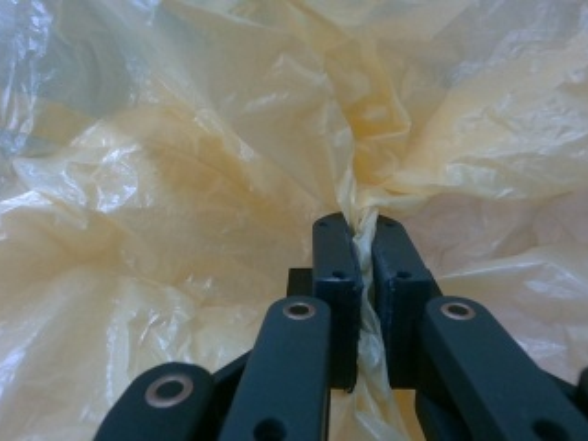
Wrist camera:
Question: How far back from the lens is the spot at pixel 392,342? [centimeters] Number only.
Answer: 8.1

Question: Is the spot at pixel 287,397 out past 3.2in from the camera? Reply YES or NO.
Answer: NO

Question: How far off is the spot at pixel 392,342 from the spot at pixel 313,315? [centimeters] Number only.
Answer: 2.1

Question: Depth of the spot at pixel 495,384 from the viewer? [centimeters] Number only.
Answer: 5.3

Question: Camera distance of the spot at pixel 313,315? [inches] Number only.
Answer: 2.8

